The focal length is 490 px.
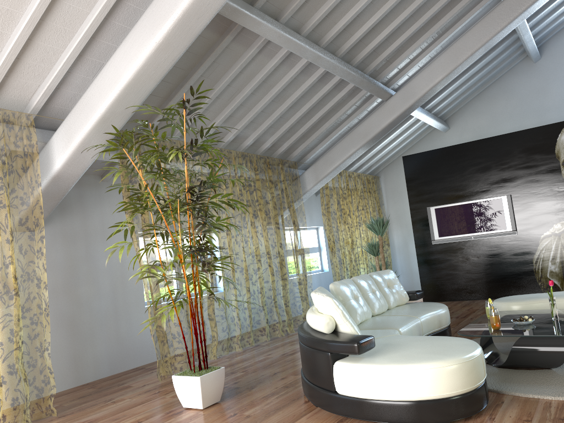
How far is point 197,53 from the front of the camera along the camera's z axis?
4.81m

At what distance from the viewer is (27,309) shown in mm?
8863

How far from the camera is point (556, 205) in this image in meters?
7.40

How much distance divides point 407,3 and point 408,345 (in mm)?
4273

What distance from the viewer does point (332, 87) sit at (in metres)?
6.55

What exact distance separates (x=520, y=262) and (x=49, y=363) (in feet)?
25.6

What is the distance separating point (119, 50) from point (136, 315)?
3275 millimetres

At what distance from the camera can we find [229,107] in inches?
228

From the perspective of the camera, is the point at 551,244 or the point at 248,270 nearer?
the point at 551,244

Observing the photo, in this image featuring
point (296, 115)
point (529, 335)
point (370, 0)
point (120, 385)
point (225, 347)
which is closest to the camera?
point (529, 335)

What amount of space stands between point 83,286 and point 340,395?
3.40 metres

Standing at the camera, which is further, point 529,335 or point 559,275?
point 559,275

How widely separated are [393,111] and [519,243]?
9.59 feet

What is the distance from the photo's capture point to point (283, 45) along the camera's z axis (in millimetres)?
4926

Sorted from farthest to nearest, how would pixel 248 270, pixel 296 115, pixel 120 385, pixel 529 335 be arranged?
pixel 248 270
pixel 296 115
pixel 120 385
pixel 529 335

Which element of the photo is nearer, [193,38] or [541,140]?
[193,38]

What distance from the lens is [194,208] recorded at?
13.2ft

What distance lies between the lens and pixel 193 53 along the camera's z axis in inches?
188

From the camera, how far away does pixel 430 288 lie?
332 inches

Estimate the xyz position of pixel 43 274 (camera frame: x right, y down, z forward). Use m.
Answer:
(-4.14, 1.09, 8.50)

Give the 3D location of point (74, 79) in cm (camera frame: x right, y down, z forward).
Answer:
(-183, -117, 432)

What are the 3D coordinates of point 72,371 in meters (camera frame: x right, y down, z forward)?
(-2.19, 1.68, 5.11)

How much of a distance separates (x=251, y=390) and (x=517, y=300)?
9.47 feet
